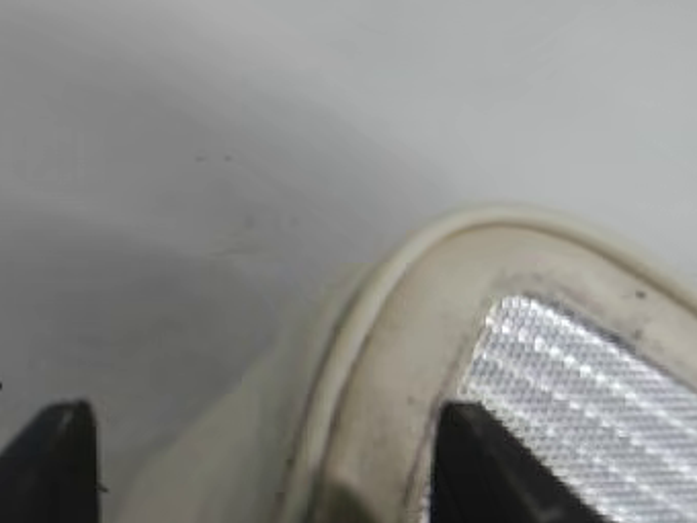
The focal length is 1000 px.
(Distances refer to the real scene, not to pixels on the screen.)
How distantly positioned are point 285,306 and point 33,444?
0.167 m

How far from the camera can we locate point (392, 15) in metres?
0.303

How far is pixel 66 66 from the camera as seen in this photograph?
0.264m

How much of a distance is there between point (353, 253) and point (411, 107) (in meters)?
0.050

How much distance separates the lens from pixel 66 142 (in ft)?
0.849

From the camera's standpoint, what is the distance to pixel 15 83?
0.845 feet

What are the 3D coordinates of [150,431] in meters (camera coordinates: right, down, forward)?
(-0.049, 0.042, 0.248)

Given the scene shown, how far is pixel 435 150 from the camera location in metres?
0.296

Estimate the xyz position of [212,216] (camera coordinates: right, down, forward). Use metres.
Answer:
(-0.037, -0.012, 0.267)

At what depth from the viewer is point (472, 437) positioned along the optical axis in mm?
109

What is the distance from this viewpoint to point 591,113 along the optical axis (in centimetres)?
31.9

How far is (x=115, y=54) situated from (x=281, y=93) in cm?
4.8

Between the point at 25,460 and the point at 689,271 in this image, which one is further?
the point at 689,271

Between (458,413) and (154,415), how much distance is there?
148mm

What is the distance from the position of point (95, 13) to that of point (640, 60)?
174 mm

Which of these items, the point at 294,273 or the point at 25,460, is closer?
the point at 25,460

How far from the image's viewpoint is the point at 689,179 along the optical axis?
0.326m

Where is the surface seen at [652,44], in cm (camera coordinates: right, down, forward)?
(9.8, -7.0, 33.4)

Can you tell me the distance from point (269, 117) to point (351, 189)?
3.1cm

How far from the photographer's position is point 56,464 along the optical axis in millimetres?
98
